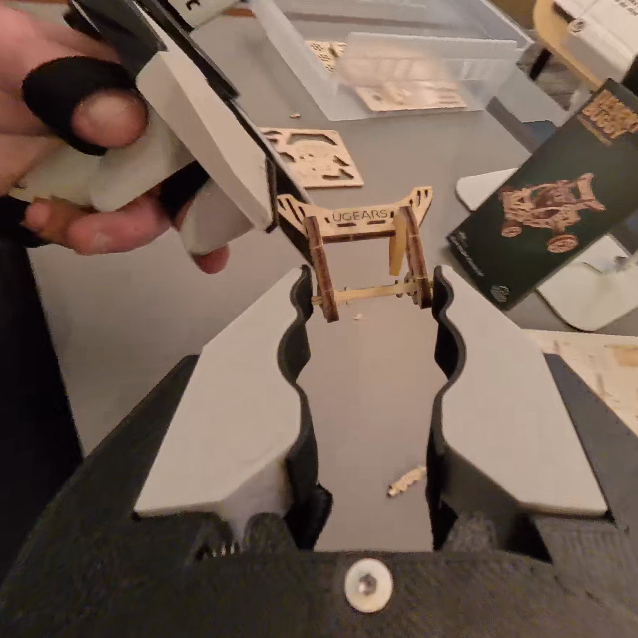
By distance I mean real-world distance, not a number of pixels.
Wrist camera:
(1) how far away is the spot at column 541, row 226 from the spot at column 99, row 181
Roughly is fine.
Solution: 31 centimeters
(2) how far away is the spot at column 359, row 389 from the spot at column 542, row 221
Roughly is fine.
Solution: 21 centimeters
(3) how far away is the spot at column 628, row 178 from the spot at column 376, row 451
Roughly is fine.
Solution: 27 centimeters
